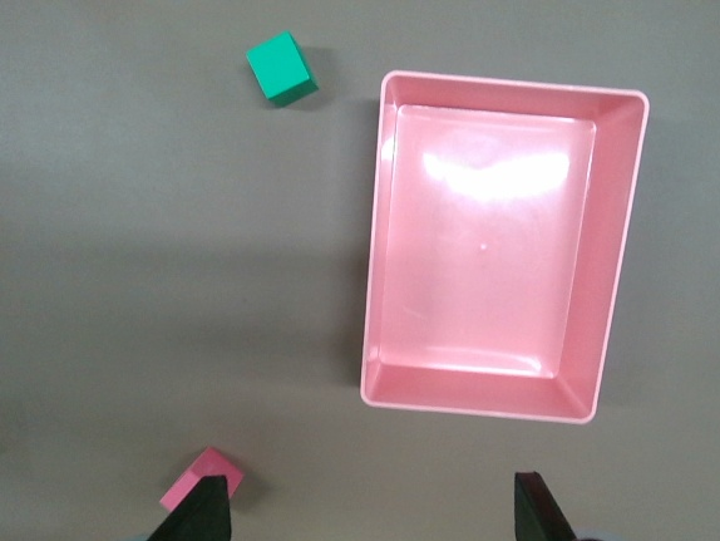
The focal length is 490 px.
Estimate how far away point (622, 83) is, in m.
0.52
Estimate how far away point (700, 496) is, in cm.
61.9
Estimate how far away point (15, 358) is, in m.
0.60
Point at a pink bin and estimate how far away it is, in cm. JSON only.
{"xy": [506, 178], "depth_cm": 54.0}
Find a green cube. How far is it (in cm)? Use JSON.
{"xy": [285, 78], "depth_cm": 48.0}
